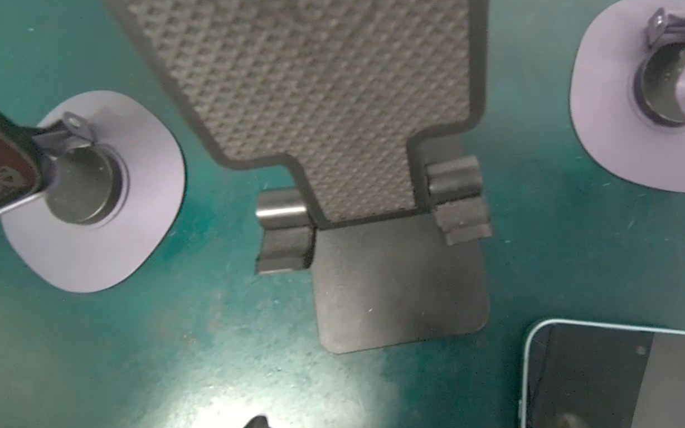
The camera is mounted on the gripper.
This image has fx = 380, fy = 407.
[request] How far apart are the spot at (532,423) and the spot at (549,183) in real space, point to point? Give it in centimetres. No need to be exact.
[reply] Estimated: 9 cm.
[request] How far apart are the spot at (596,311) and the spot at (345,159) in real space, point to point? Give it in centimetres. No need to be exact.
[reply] Estimated: 12 cm.
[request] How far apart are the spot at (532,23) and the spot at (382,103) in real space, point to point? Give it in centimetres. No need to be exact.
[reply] Estimated: 12 cm.
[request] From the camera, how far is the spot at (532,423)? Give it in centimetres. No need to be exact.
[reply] Roughly 13 cm.
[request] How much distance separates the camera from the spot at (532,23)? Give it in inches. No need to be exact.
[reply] Maybe 6 in.
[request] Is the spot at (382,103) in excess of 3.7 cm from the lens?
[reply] Yep.
